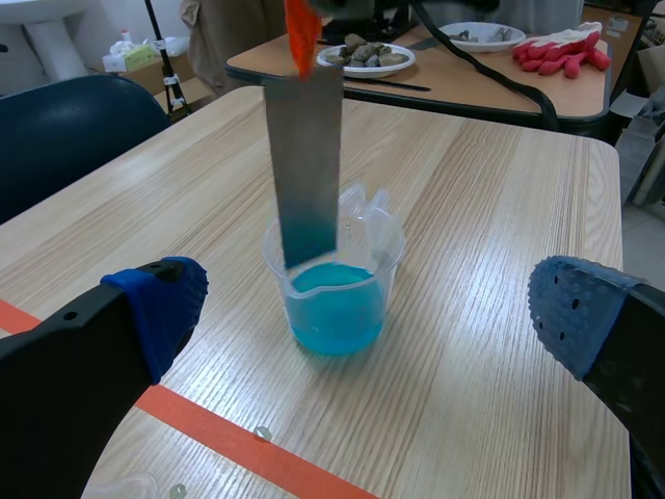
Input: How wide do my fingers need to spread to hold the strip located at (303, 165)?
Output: 3.7cm
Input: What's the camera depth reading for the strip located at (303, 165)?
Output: 22.5cm
